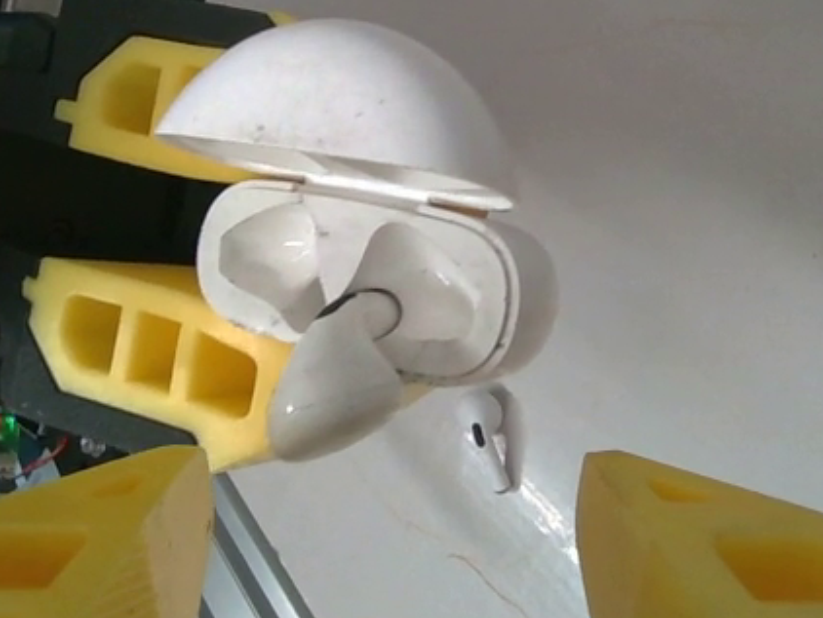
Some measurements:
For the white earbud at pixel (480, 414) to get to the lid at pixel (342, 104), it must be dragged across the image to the left.
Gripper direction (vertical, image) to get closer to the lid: up.
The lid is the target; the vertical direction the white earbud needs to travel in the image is up.
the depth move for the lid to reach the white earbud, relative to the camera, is farther
